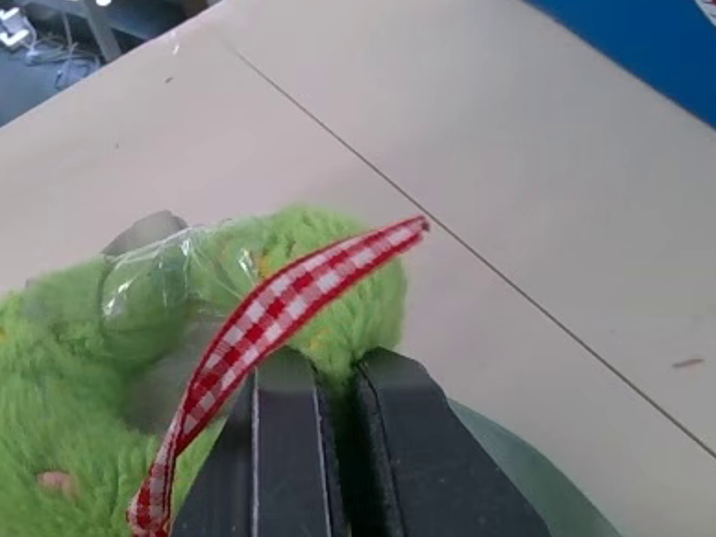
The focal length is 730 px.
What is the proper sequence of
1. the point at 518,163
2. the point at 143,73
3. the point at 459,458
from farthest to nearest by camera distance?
1. the point at 143,73
2. the point at 518,163
3. the point at 459,458

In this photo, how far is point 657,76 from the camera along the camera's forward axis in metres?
0.363

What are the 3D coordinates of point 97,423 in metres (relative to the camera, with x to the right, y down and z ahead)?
(-0.039, 0.023, 0.105)

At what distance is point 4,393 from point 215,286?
0.120ft

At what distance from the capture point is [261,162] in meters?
0.410

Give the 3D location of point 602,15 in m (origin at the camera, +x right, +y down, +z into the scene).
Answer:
(0.116, -0.121, 0.380)

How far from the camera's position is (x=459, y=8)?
0.460m

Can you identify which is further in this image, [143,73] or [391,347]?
[143,73]

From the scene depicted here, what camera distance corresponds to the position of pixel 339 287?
0.099 meters

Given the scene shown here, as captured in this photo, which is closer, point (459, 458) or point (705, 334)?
point (459, 458)

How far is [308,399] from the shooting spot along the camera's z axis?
0.079 meters

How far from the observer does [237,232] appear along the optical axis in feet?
0.401

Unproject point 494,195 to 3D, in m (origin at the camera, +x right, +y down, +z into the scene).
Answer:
(0.062, -0.033, 0.355)

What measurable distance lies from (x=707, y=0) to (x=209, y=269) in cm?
27.0

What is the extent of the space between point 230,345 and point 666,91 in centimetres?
32.0

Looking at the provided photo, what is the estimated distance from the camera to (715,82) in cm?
33.0

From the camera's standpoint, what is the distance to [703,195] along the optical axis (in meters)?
0.326

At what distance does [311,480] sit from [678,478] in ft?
0.724

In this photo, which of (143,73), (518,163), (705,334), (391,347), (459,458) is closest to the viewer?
(459,458)

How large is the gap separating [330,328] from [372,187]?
28.3 centimetres

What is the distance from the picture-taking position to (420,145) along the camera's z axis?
0.390m

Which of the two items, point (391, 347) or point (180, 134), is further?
point (180, 134)

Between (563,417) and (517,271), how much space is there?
0.073m
